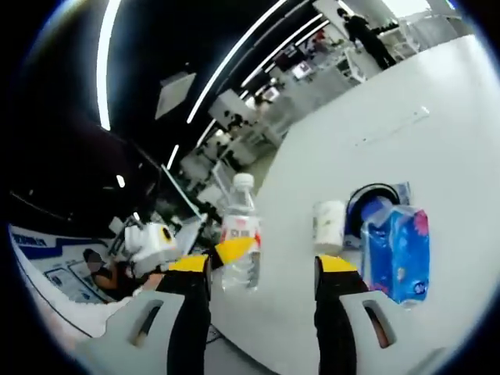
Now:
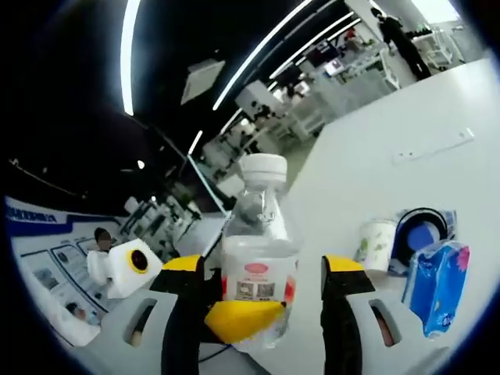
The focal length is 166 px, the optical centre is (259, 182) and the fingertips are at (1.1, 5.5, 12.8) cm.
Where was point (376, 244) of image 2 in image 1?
[325, 220]
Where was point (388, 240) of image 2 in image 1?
[338, 216]
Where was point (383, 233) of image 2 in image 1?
[331, 210]
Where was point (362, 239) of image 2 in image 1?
[313, 218]
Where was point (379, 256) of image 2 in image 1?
[329, 231]
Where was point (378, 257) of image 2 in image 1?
[328, 232]
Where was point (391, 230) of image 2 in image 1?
[340, 207]
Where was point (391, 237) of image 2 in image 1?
[340, 213]
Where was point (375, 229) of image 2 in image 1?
[323, 207]
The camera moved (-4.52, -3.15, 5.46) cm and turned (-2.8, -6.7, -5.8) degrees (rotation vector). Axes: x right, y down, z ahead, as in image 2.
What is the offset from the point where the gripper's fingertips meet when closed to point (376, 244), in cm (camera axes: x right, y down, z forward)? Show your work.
In image 1: (325, 220)
Lens distortion: too large to triangulate
Depth: about 19.6 cm
Right of the camera: about 18.3 cm
Down from the camera: about 9.5 cm
Offset = (right, down, depth) - fingertips = (18.3, 9.5, 19.6) - (1.1, 5.5, 12.8) = (17.2, 4.0, 6.8) cm
If I closed now, would that point be between the fingertips? no
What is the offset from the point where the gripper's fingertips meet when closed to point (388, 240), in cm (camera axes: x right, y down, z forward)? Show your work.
In image 1: (338, 216)
Lens distortion: too large to triangulate
Depth: about 18.9 cm
Right of the camera: about 20.4 cm
Down from the camera: about 9.0 cm
Offset = (right, down, depth) - fingertips = (20.4, 9.0, 18.9) - (1.1, 5.5, 12.8) = (19.3, 3.5, 6.1) cm
If I closed now, would that point be between the fingertips? no
